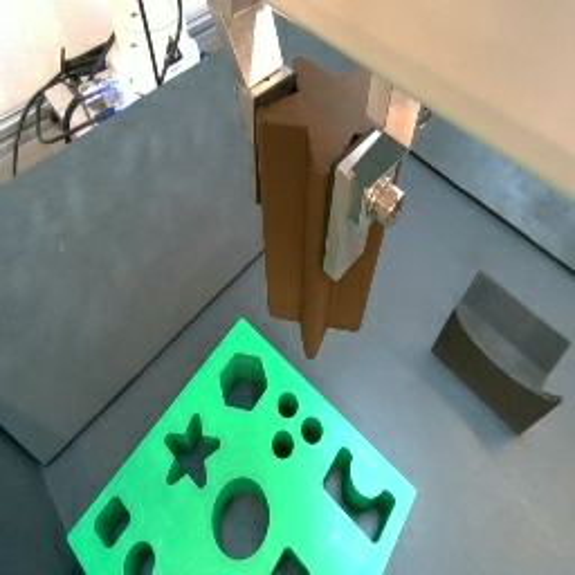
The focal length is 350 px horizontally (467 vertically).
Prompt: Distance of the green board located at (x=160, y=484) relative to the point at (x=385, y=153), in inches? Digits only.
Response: 12.4

